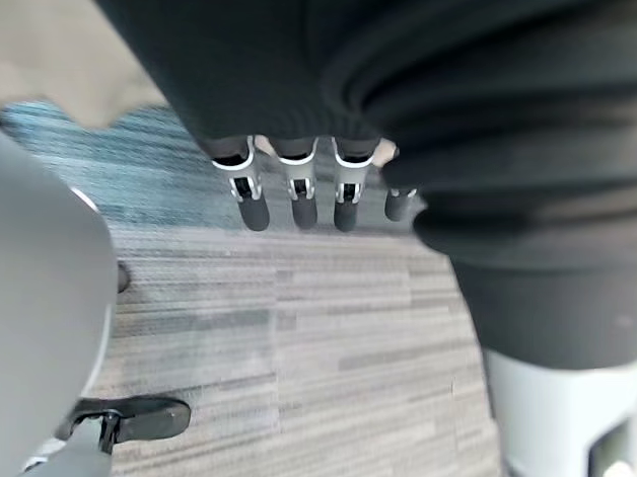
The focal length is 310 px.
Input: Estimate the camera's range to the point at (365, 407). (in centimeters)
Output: 63.1 cm
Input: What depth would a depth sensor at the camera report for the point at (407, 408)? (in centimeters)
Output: 67.5 cm
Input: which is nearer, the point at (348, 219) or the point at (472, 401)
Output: the point at (348, 219)
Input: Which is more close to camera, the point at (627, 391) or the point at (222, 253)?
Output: the point at (627, 391)
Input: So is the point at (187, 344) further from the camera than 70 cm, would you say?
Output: no
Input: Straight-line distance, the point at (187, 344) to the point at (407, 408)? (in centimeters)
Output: 49.5 cm
